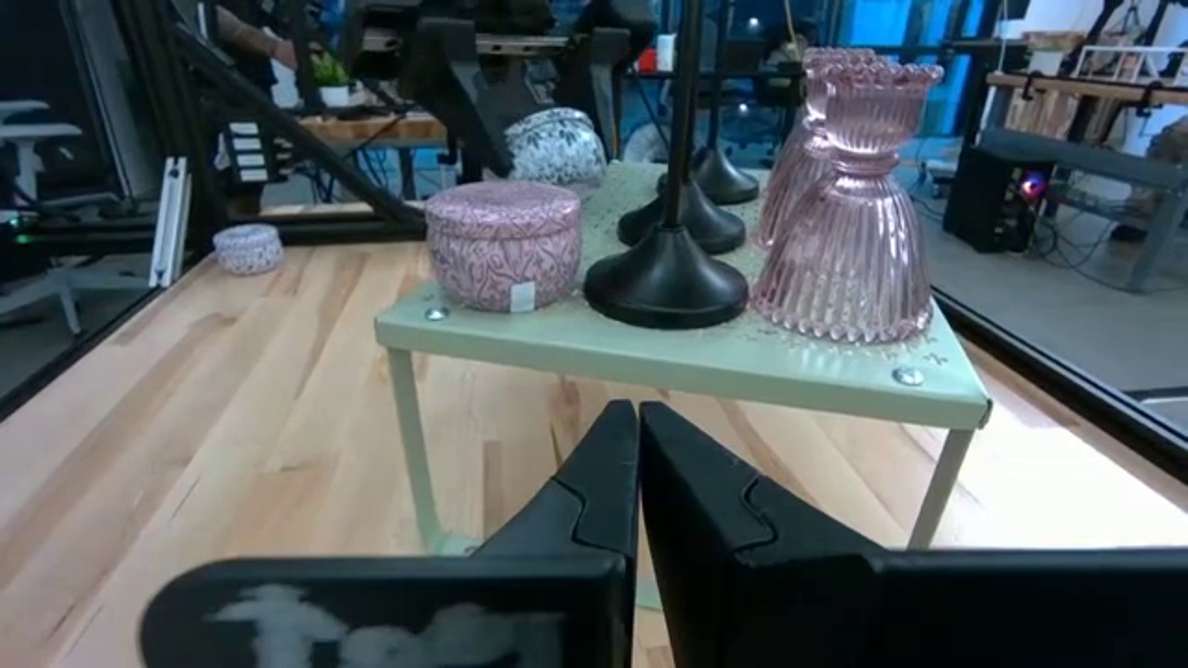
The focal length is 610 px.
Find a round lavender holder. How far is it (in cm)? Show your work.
Position in the image: (505, 234)
Edges: (429, 246), (580, 246)
Size in the image = 580 - 429 = 151 px
Actual size ≈ 5.8 cm
Distance = focal length · actual size / size in the image = 610 · 5.8 / 151 = 23.4 cm
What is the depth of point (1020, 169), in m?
2.931
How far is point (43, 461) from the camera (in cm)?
36.5
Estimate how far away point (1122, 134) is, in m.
2.814
